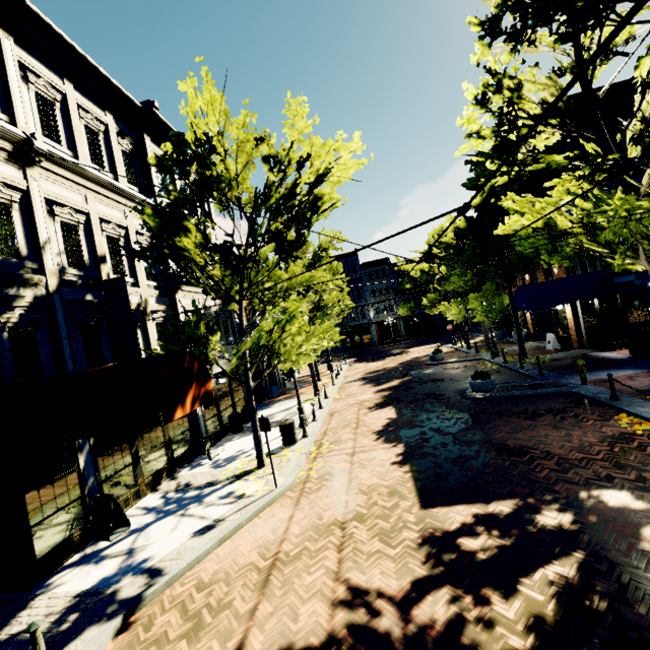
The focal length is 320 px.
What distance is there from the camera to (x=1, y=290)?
7.23 metres

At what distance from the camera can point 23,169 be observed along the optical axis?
326 inches

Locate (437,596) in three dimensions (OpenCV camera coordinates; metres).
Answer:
(1.68, 4.06, 4.86)

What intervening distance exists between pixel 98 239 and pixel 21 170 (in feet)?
7.74

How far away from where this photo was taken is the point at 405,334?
46625 mm

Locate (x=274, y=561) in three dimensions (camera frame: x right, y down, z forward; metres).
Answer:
(-0.98, 4.59, 6.31)

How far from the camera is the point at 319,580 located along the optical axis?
18.4 ft

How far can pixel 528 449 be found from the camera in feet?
28.5

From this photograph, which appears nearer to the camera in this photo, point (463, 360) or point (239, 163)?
point (239, 163)

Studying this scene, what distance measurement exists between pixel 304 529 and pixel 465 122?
42.6 ft

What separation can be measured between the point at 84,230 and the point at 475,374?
51.0 feet

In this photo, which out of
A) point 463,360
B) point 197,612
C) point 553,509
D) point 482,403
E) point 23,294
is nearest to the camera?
point 197,612

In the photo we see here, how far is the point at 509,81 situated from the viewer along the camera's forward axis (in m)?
9.66

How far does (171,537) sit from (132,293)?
7.72 metres

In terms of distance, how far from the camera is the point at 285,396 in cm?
2202

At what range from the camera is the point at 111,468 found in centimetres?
922

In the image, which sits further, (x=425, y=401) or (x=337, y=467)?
(x=425, y=401)

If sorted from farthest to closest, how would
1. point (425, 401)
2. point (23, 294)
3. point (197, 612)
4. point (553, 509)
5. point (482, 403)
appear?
point (425, 401) → point (482, 403) → point (23, 294) → point (553, 509) → point (197, 612)

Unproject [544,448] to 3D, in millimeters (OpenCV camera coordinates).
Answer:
(5804, 3257, 8578)

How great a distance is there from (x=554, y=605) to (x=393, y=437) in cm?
707

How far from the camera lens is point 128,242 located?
458 inches

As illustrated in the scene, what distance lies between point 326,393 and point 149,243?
11668 millimetres
